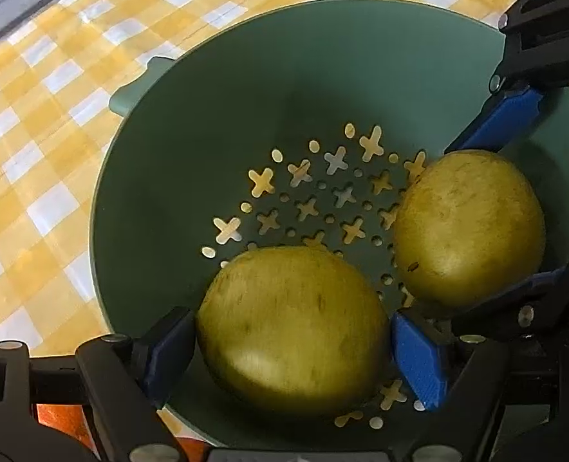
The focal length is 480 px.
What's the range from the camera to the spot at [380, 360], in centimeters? 13.7 cm.
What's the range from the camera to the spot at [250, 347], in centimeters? 12.9 cm.
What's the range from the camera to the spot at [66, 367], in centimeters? 9.2 cm.
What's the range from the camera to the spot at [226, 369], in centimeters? 13.3 cm.
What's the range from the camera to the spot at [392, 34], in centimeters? 21.0 cm.
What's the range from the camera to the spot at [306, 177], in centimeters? 25.4 cm.
